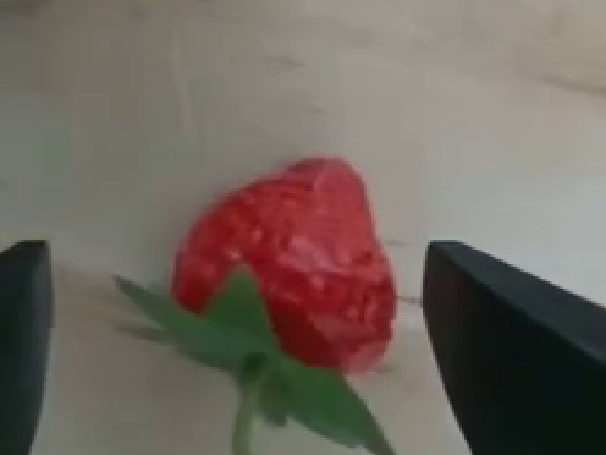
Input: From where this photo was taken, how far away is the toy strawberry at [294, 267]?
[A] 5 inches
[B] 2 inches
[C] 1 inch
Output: A
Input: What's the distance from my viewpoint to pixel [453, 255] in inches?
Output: 4 inches.
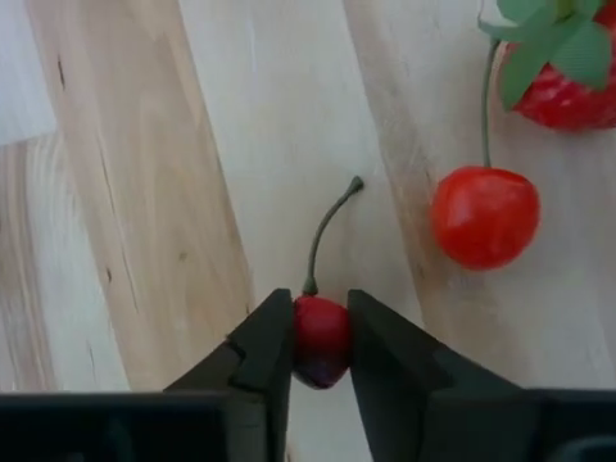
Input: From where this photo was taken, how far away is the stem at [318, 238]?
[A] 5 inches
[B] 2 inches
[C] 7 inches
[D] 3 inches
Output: A
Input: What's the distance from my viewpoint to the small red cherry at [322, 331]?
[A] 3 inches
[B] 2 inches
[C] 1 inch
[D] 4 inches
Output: D
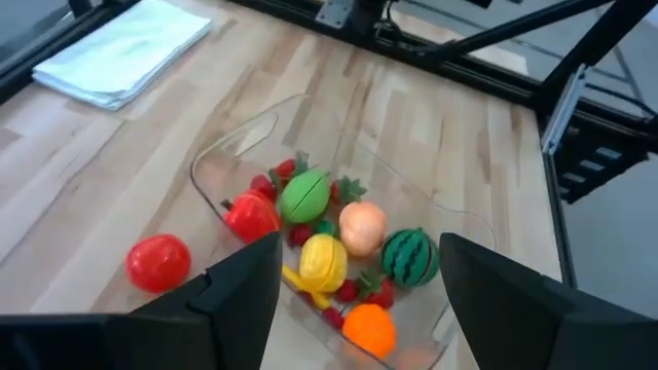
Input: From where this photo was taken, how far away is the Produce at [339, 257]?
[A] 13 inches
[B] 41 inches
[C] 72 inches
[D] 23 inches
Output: A
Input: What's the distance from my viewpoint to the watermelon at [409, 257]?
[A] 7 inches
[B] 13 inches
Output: B
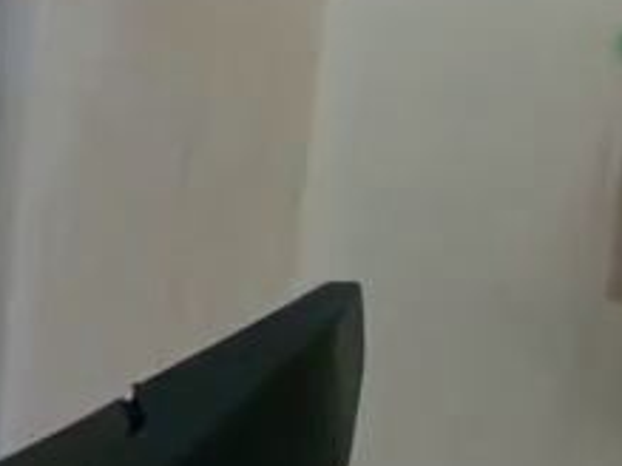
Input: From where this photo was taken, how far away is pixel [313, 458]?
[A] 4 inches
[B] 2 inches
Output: A
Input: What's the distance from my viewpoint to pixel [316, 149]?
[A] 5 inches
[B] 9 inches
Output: A
